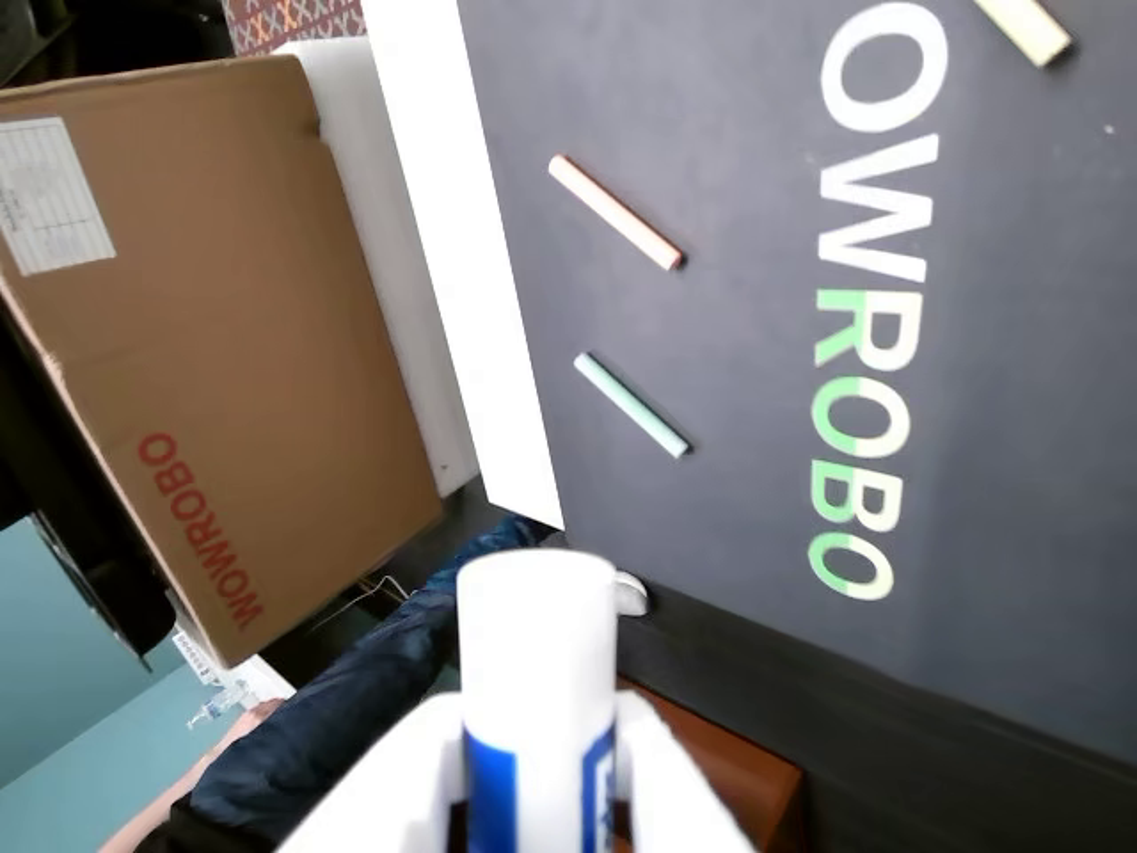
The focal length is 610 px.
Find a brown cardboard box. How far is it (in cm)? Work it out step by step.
Location: (198, 340)
Endpoints: (119, 74), (292, 625)
Size in pixels = √((292 − 119)² + (625 − 74)²) = 578 px
Physical size ≈ 38.7 cm
Distance = focal length × physical size / size in pixels = 610 × 38.7 / 578 = 40.8 cm
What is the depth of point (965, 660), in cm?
28.6
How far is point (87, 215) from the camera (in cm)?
34.3
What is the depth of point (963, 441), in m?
0.244
